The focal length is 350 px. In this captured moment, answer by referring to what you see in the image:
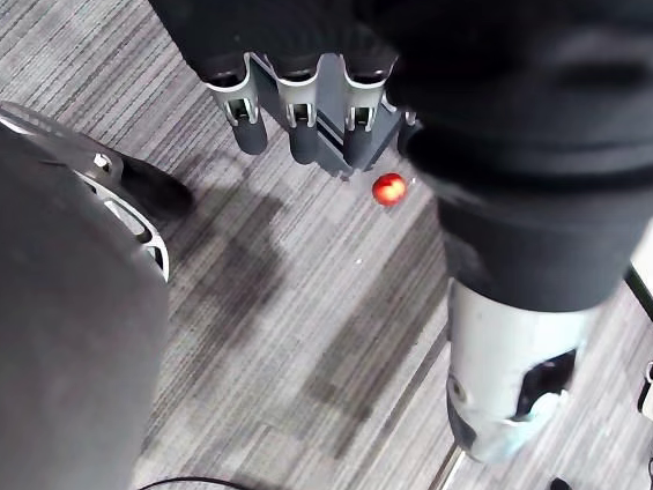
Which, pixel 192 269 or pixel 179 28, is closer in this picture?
pixel 179 28

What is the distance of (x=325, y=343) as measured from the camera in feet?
2.166

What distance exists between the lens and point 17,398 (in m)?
0.099

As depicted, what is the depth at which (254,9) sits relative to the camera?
75 millimetres

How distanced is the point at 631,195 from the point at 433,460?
88.9 centimetres

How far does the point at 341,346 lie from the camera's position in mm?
672

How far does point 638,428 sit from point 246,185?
135.0cm

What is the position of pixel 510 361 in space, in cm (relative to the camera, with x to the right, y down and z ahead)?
(4.7, 3.0, 8.8)

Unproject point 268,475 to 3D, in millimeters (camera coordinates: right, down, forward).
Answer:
(-104, 417, 645)

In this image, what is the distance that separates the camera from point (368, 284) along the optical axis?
0.678 metres

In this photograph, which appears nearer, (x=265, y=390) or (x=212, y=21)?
(x=212, y=21)

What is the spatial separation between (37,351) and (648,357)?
1.421 m

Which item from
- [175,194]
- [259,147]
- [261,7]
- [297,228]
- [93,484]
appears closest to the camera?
[261,7]

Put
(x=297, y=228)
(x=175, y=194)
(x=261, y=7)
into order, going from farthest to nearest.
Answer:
1. (x=297, y=228)
2. (x=175, y=194)
3. (x=261, y=7)

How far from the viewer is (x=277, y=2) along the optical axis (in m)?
0.072

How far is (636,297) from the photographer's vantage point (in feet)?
3.142

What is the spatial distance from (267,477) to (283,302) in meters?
0.322

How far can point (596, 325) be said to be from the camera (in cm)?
91.2

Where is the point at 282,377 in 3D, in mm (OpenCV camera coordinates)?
(-78, 239, 639)

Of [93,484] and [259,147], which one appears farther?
[259,147]

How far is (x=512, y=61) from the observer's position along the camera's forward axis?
0.159ft

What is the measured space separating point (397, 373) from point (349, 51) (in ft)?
2.364

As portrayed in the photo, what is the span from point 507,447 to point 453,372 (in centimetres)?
3.4
